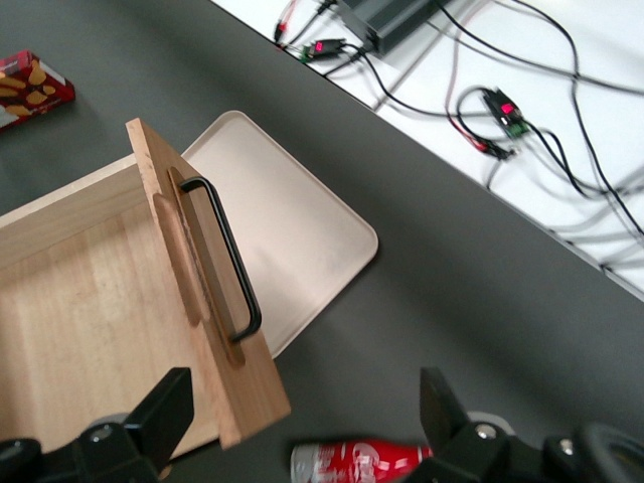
viewer distance to pixel (597, 71): 60.6 cm
pixel (537, 25) to pixel (492, 280) straight line: 44.3 cm
true distance pixel (338, 189) to pixel (44, 414): 47.2 cm
